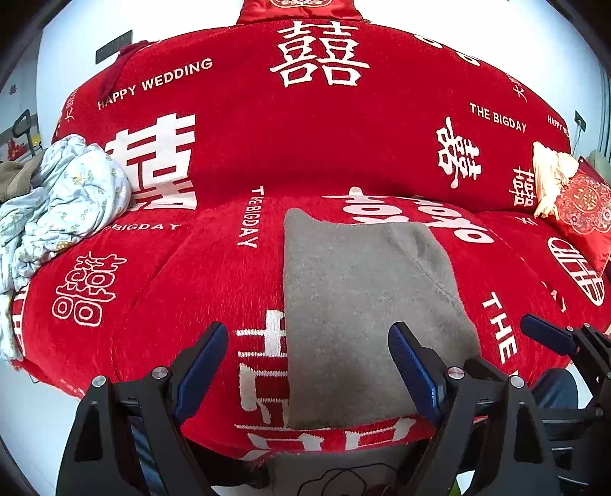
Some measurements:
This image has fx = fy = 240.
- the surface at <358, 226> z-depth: 34 centimeters
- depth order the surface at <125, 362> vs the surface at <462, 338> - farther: the surface at <125, 362>
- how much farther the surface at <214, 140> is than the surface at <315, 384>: 35 centimeters
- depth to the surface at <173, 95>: 47 centimeters
